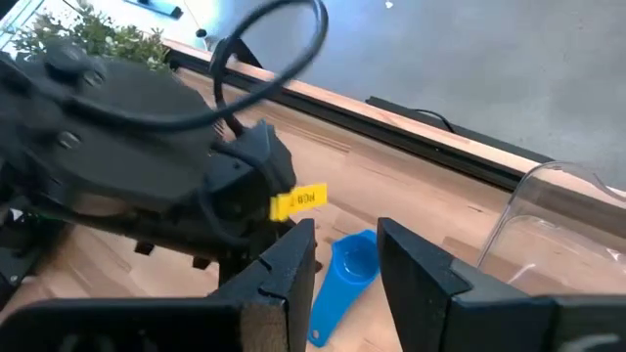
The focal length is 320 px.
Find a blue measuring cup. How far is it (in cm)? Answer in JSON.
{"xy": [353, 268], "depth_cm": 34.3}
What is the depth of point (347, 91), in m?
1.492
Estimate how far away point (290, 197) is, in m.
0.215
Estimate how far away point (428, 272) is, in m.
0.068
